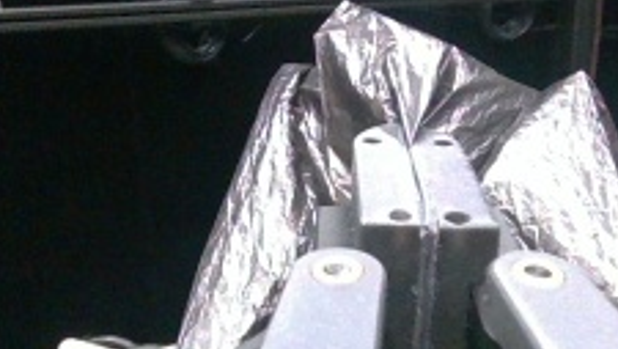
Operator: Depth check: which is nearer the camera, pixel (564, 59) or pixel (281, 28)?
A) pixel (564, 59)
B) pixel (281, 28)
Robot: B)
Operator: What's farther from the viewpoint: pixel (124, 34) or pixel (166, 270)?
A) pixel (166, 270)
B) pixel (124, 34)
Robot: A)
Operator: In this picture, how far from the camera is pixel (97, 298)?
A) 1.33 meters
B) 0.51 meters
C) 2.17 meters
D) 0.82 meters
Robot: A)
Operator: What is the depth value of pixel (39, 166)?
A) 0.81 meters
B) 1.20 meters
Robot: B)
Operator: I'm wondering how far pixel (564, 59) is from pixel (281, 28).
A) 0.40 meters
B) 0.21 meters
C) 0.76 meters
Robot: C)
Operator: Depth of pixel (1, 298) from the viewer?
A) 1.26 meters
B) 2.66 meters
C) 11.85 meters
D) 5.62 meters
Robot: A)
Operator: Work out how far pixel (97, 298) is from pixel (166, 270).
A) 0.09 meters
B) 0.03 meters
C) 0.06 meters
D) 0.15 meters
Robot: D)
